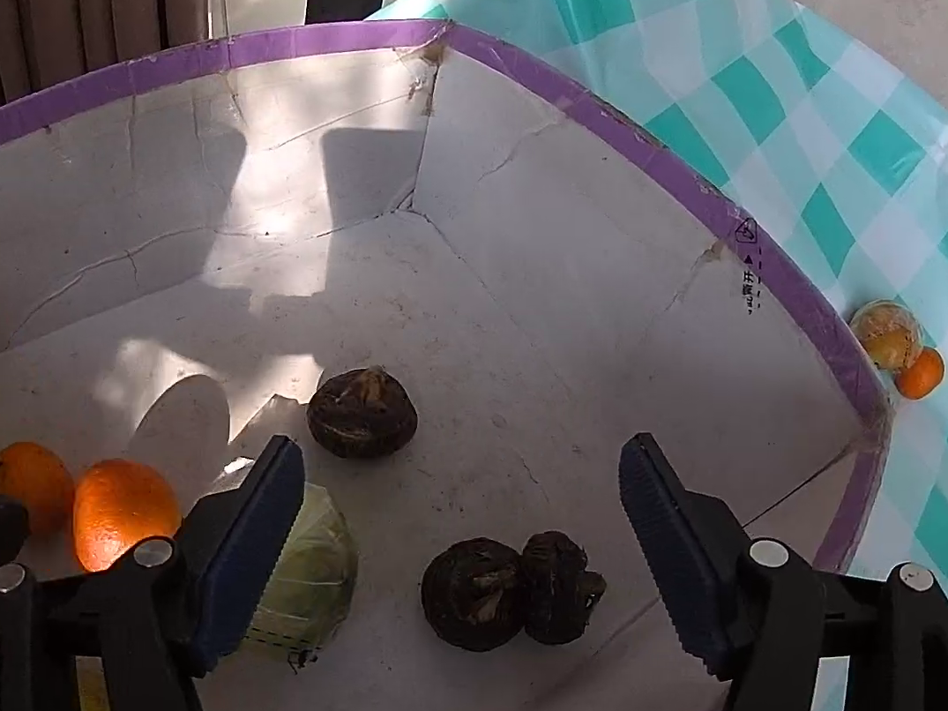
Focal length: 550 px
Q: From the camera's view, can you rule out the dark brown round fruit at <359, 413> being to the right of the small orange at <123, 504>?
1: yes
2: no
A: 2
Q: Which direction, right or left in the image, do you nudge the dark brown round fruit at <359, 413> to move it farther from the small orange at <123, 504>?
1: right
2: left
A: 1
